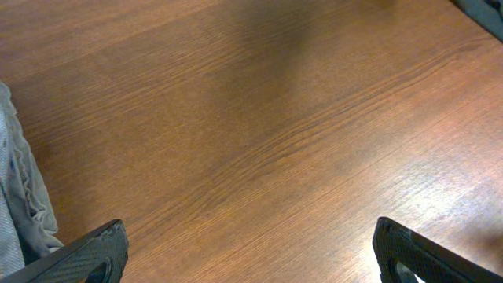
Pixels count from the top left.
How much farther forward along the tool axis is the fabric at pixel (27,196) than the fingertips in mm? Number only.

154

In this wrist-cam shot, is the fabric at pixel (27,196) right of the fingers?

nope

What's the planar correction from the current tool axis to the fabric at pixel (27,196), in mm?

left 252, down 107

